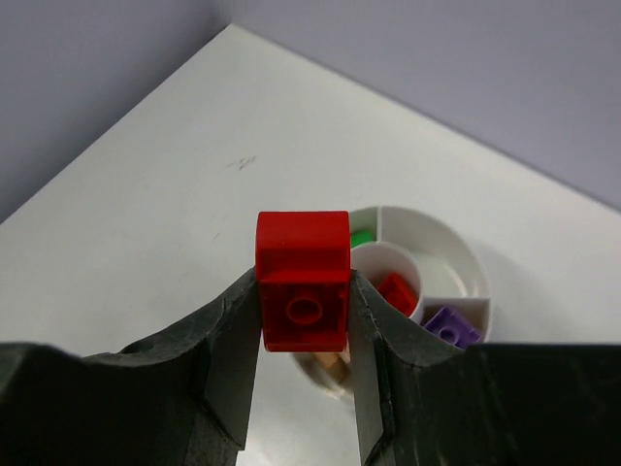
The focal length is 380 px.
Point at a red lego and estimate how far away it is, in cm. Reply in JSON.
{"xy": [303, 282], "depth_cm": 12.5}
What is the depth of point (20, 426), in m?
0.03
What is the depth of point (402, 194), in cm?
40.5
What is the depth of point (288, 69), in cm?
54.1
